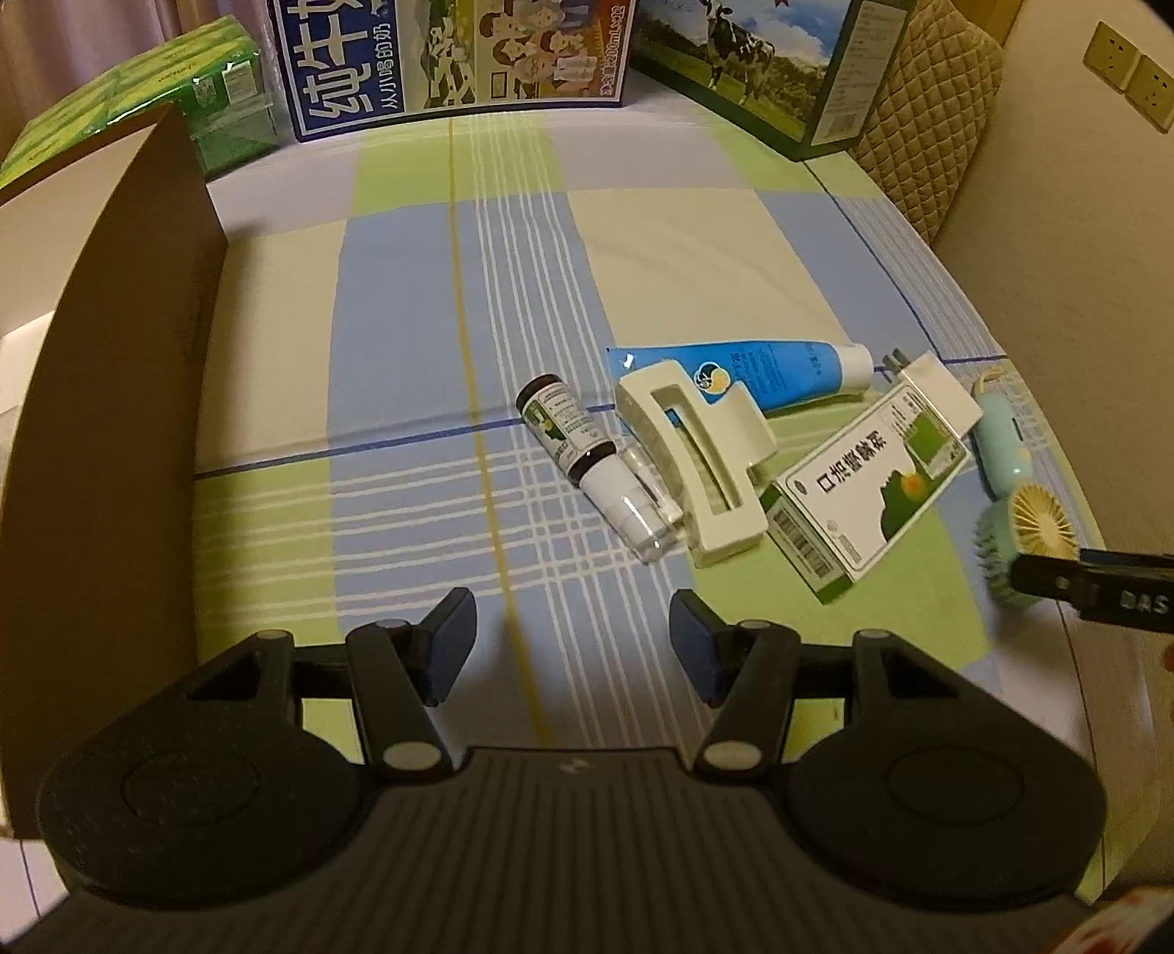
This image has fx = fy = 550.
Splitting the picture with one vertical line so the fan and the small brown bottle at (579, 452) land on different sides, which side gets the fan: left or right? right
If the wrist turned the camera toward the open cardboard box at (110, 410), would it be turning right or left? left
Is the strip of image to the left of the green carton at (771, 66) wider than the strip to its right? yes
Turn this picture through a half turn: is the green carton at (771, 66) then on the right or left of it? left
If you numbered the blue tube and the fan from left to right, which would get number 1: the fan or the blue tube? the blue tube
